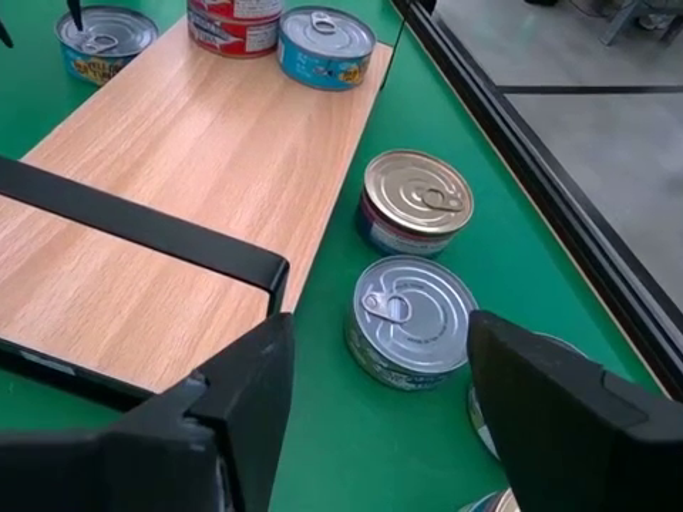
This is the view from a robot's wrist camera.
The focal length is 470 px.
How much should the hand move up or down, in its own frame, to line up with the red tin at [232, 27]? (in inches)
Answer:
Shift 3.9 inches up.
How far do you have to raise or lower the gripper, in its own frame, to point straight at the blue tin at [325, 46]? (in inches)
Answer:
The gripper should go 3.4 inches up.
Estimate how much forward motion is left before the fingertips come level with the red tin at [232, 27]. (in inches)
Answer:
Roughly 13.1 inches.
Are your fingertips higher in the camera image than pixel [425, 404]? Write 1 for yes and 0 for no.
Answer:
1.
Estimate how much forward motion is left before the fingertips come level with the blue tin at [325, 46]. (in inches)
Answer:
Roughly 13.1 inches.
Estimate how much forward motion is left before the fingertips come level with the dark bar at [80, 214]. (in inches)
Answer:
Roughly 0.8 inches.
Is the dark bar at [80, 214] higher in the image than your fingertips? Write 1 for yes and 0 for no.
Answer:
1.
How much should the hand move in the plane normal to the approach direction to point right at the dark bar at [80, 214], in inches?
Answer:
Move 3.0 inches left and 1.0 inches up.
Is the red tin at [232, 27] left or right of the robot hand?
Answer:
Looks like left.
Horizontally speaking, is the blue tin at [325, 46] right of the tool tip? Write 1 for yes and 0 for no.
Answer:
0
